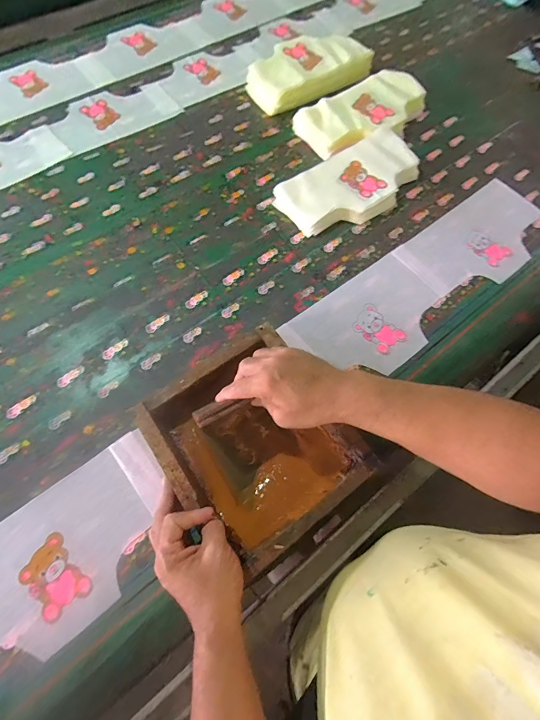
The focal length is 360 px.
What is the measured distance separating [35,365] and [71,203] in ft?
1.087

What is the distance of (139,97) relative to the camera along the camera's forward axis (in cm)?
83.1

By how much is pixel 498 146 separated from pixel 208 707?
3.582 ft

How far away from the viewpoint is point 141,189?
706mm

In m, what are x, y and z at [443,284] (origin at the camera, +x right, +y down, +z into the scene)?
(0.316, -0.137, 0.657)

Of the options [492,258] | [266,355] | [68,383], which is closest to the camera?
[266,355]

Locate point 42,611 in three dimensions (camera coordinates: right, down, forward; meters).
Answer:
(-0.274, 0.302, 0.435)

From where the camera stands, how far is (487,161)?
2.613ft

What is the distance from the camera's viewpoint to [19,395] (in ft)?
1.756

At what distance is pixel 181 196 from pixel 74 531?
601 mm

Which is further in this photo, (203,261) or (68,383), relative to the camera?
(203,261)

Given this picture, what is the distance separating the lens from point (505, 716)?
0.214 m

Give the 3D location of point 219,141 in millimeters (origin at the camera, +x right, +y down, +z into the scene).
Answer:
(-109, -467, 774)

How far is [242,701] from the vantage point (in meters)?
0.345

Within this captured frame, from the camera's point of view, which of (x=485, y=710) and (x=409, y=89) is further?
(x=409, y=89)

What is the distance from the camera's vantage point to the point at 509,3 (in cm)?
109.1

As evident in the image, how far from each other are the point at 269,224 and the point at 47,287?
15.97 inches

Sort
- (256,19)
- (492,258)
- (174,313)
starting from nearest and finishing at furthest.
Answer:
(174,313) → (492,258) → (256,19)

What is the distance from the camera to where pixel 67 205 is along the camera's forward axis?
2.247ft

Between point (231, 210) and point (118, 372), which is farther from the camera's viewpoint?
point (231, 210)

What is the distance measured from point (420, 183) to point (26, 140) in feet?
2.710

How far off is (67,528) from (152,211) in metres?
0.547

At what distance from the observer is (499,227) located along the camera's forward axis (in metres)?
0.712
